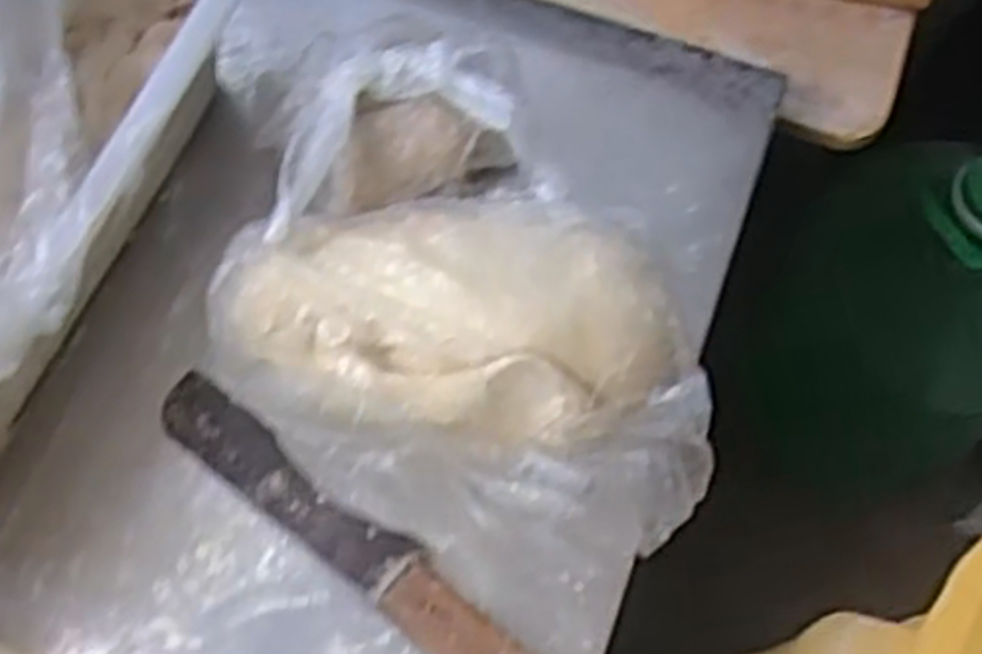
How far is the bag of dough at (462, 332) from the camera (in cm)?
61.5
